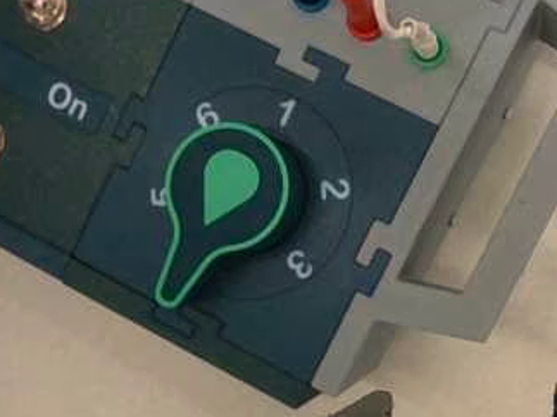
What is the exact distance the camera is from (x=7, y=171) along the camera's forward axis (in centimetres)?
29.0

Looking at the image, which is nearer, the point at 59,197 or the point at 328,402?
the point at 59,197

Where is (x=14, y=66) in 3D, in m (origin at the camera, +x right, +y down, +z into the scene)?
(-0.091, -0.049, 0.292)

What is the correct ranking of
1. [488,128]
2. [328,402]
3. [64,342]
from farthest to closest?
[64,342], [328,402], [488,128]

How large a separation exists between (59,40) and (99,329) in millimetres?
145

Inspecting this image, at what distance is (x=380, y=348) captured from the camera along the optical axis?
275 mm

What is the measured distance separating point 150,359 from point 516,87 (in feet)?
0.69

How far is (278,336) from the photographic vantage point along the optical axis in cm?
25.4

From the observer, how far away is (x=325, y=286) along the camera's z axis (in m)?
0.25

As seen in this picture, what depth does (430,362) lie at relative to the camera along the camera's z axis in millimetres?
318

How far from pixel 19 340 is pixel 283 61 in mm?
212

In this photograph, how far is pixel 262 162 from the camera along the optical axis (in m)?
0.24

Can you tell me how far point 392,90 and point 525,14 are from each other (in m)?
0.05

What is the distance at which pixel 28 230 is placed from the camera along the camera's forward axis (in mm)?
286

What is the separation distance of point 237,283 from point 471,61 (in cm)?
10.9

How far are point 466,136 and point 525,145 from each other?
0.249 ft

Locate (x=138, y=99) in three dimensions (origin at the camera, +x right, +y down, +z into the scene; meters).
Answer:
(-0.046, -0.037, 0.277)

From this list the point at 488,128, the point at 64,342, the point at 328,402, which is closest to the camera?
the point at 488,128

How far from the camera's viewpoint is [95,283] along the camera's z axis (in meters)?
0.28

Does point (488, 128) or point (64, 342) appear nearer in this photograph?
point (488, 128)

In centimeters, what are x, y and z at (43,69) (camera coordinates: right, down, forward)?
(-8.0, -4.8, 28.9)

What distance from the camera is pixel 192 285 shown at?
0.24 metres
